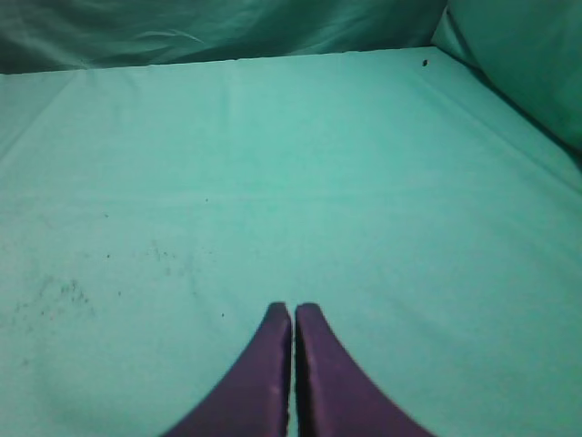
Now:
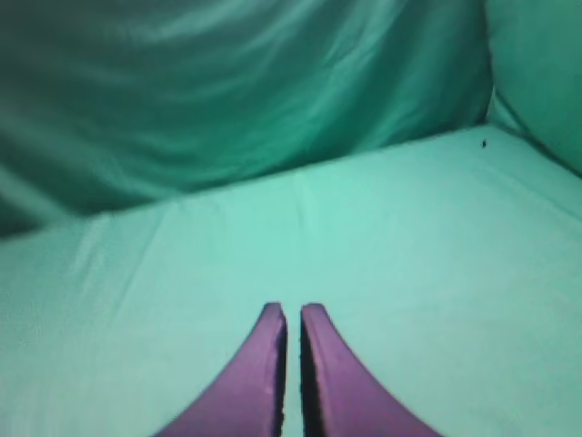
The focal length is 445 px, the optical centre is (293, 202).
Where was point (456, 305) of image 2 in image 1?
[370, 200]
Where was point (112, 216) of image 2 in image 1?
[5, 75]
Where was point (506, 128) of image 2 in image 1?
[450, 51]
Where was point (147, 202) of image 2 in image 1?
[50, 68]
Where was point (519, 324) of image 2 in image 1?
[429, 221]
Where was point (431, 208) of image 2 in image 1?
[362, 113]
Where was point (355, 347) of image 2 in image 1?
[260, 227]
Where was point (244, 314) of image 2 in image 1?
[143, 187]
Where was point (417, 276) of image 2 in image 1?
[337, 171]
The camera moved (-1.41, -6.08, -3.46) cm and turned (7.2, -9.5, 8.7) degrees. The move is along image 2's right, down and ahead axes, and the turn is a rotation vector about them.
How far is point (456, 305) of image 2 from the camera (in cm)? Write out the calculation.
Same point in image 1: (370, 200)
Lens distortion: small
With the camera's turn undone = (370, 200) rotated by (-7.2, 9.5, -8.7) degrees = (453, 239)
Shift in y = 239 - 305 = -66 px
Pixels from centre = 239 - 202 = 37 px
Depth = (focal length * move down - pixels from centre * move ahead) / shift = (445 * (-6.08) - 37 * (-3.46)) / (-66) = (-2705.6 - (-128.02)) / (-66) = -2577.58 / (-66) = 39.1 cm
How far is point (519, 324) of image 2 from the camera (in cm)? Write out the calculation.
Same point in image 1: (429, 221)
Lens distortion: small
With the camera's turn undone = (429, 221) rotated by (-7.2, 9.5, -8.7) degrees = (523, 252)
Shift in y = 252 - 324 = -72 px
Pixels from centre = 252 - 202 = 50 px
Depth = (focal length * move down - pixels from centre * move ahead) / shift = (445 * (-6.08) - 50 * (-3.46)) / (-72) = (-2705.6 - (-173)) / (-72) = -2532.6 / (-72) = 35.2 cm
